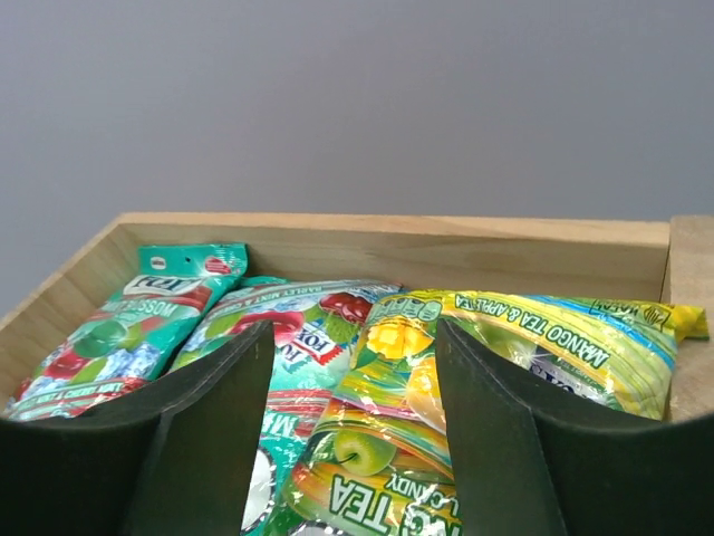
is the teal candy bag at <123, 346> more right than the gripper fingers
nope
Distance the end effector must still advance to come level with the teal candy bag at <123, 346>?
5.4 centimetres
